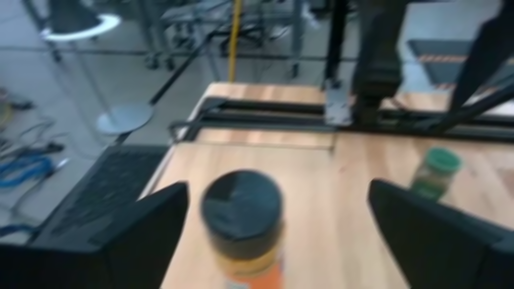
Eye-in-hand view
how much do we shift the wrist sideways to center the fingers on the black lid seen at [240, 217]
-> left 0.019 meters
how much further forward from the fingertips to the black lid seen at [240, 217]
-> 0.014 meters
